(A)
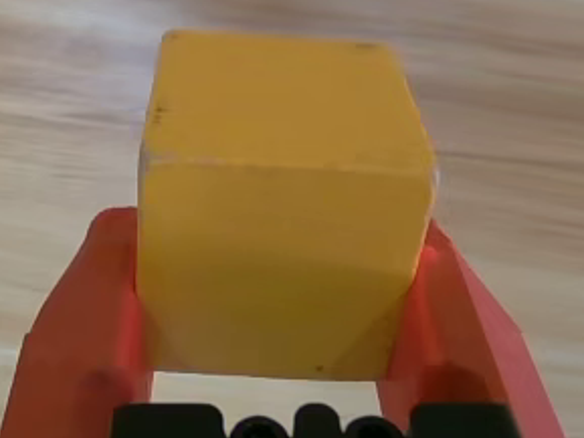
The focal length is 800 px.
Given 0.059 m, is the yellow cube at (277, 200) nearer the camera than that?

No

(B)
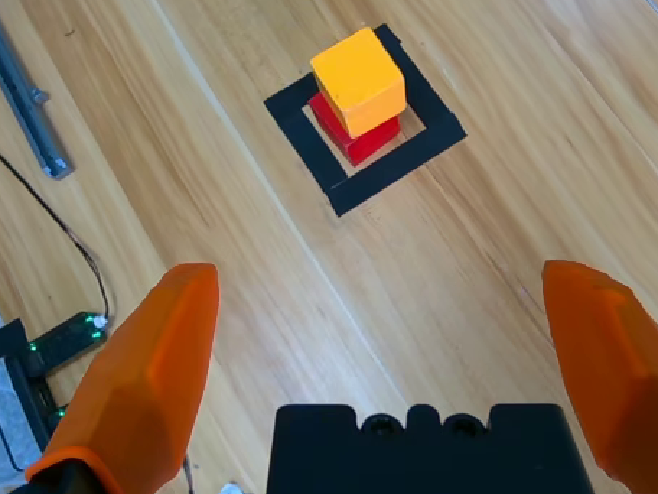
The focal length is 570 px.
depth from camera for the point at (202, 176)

0.40 m

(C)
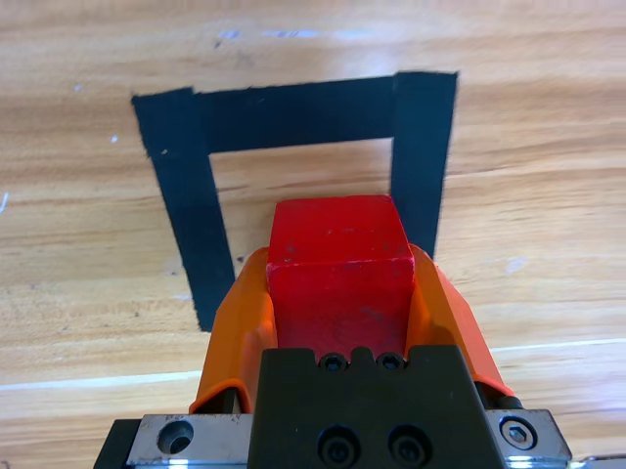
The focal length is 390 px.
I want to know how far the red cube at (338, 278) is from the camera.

0.11 m

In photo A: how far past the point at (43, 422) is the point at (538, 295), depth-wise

0.20 m

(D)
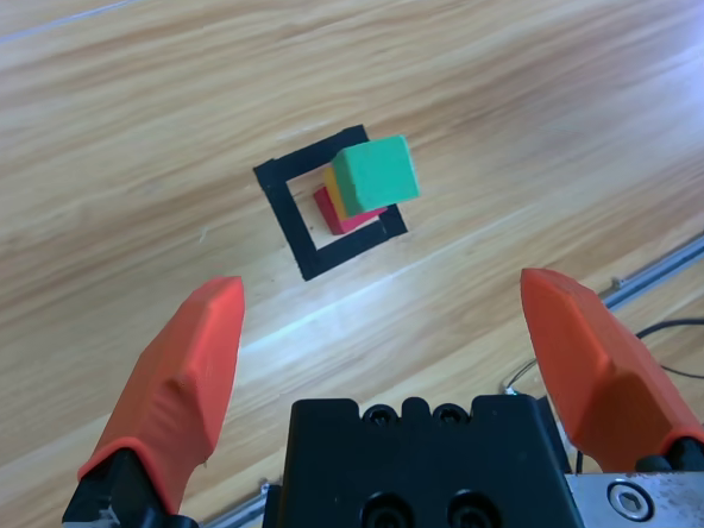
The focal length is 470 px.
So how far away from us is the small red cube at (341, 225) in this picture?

0.37 m

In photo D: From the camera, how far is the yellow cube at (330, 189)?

0.35 m

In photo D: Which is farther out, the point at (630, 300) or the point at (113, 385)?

The point at (630, 300)

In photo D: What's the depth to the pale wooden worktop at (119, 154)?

0.36 m

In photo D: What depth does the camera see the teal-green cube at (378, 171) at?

0.30 m

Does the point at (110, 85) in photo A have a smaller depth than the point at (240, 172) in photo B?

Yes

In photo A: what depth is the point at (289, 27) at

0.24 m

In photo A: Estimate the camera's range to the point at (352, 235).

0.12 m

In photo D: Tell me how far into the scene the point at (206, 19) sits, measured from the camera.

0.37 m

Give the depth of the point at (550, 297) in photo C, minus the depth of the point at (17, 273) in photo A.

-0.10 m

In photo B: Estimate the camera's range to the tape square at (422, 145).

0.38 m

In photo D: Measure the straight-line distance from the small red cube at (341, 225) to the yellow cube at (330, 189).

0.03 m

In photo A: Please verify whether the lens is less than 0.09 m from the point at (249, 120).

No

